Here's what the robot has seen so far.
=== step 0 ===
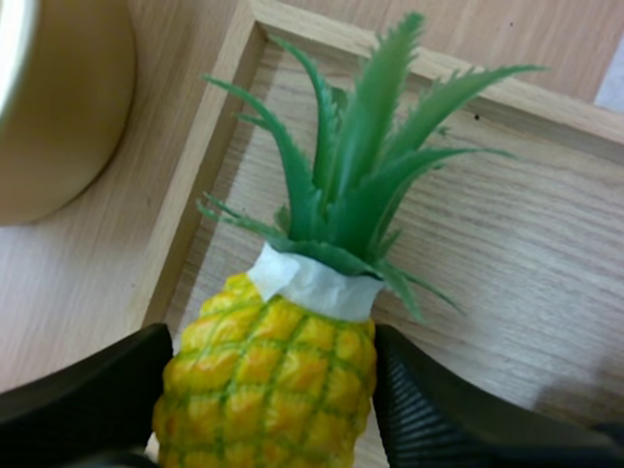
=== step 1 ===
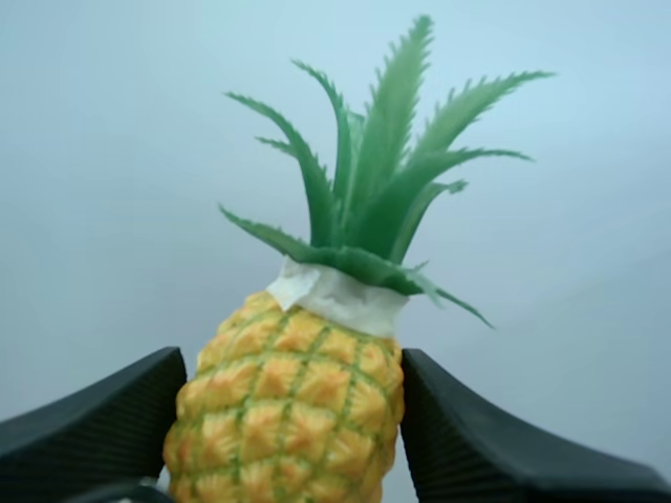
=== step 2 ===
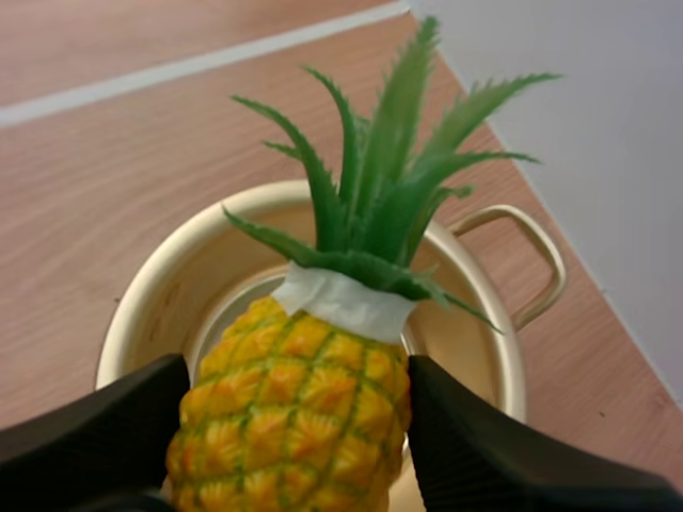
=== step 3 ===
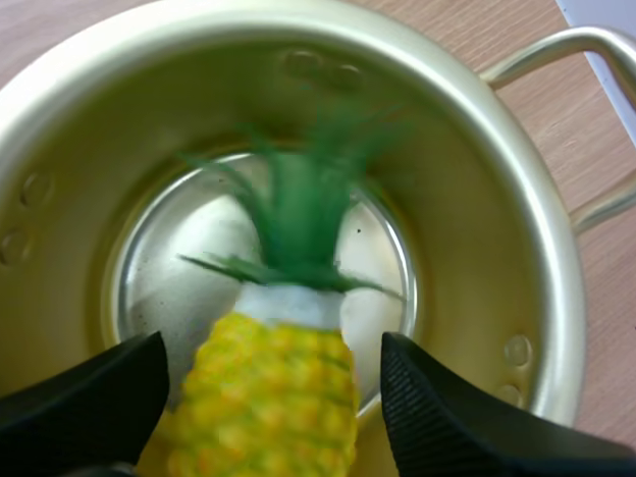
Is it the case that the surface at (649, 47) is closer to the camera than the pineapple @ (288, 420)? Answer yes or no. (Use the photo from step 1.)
no

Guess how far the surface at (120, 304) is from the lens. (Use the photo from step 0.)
164 mm, roughly.

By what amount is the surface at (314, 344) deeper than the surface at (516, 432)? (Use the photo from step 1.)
I'd say 22 mm.

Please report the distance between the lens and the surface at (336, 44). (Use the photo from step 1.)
310 mm or so.

